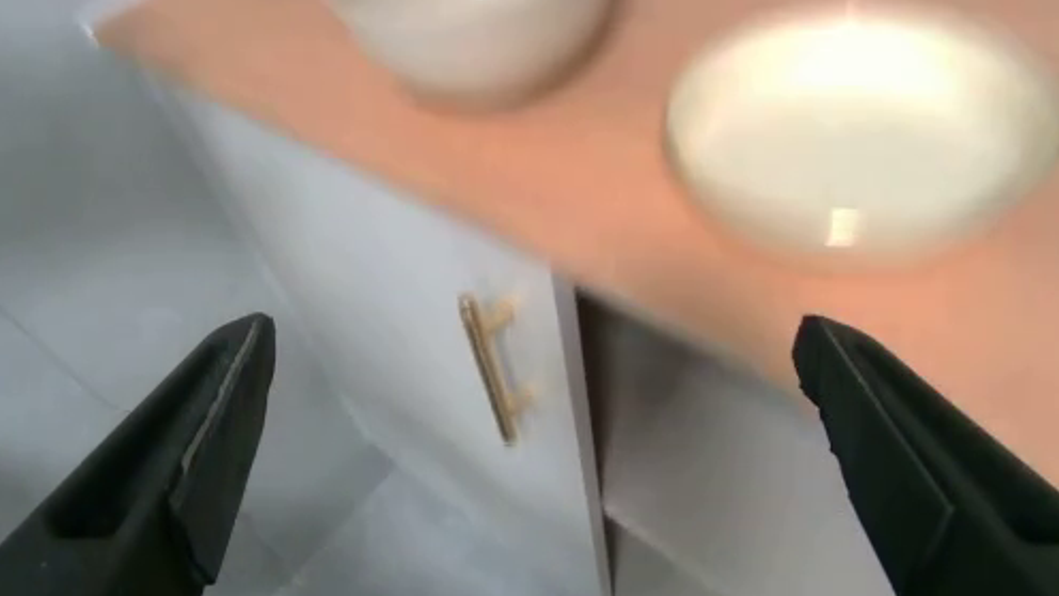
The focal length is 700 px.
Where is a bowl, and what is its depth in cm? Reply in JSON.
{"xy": [479, 30], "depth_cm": 32.0}
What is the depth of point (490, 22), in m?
0.316
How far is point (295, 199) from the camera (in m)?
0.570
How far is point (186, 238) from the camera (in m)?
0.719
